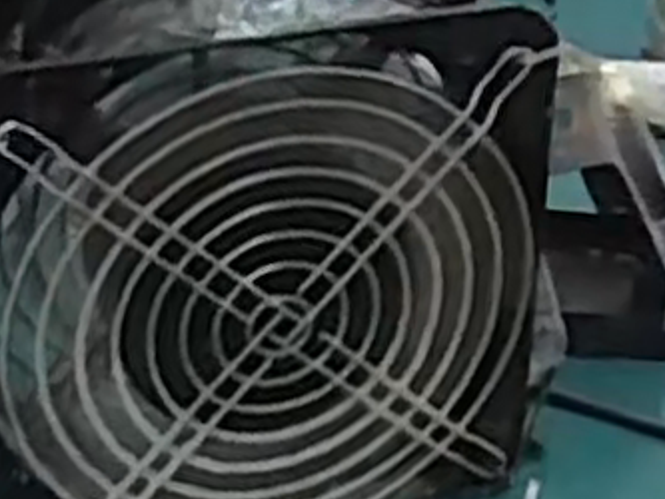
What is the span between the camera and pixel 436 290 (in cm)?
37.8

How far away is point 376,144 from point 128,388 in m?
0.085

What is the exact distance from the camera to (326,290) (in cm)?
36.5

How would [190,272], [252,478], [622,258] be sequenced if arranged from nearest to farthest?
[190,272] < [252,478] < [622,258]

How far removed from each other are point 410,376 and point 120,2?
12.3cm

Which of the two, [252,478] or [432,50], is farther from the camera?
[252,478]

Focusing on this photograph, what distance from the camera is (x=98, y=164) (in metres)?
0.327

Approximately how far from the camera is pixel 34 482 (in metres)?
0.370

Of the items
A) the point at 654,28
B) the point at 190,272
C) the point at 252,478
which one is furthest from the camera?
the point at 654,28

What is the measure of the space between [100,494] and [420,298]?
3.70 inches

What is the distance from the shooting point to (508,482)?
1.388ft

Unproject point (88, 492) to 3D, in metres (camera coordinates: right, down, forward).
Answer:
(-0.060, 0.060, 0.372)

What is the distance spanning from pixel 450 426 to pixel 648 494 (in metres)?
0.066

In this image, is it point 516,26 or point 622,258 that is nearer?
point 516,26

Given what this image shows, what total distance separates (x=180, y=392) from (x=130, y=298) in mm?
32

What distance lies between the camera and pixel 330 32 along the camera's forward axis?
13.16 inches

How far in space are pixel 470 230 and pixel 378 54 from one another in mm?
58

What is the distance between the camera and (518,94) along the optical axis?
358 mm

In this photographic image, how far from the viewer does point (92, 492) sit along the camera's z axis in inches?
14.66

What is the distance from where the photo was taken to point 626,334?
1.573 feet

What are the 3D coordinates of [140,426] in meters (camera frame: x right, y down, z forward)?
(-0.047, 0.043, 0.368)

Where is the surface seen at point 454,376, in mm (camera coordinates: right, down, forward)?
(33, 34, 395)
